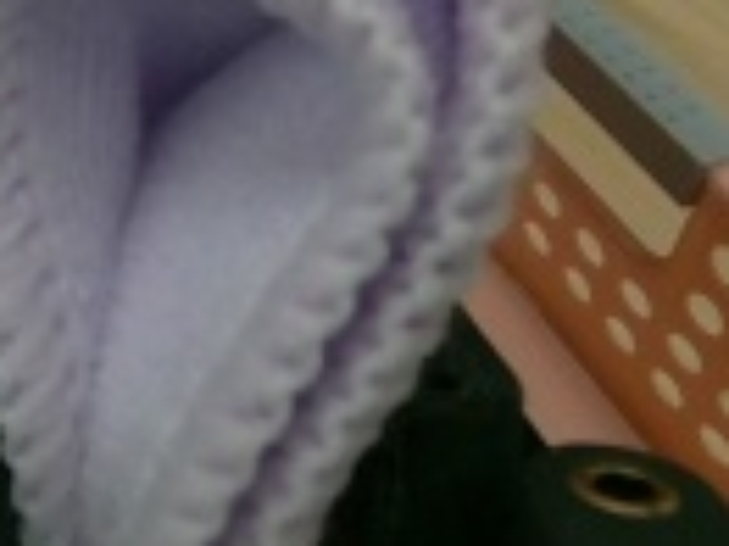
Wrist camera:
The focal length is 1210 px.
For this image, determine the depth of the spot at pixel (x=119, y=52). 7.3 centimeters
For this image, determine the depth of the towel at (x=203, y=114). 7.7 centimeters
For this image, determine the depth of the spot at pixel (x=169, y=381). 7.0 centimeters
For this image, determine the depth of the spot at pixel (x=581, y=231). 28.9 centimeters
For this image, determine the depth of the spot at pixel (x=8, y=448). 7.0 centimeters
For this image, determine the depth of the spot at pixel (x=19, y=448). 7.0 centimeters
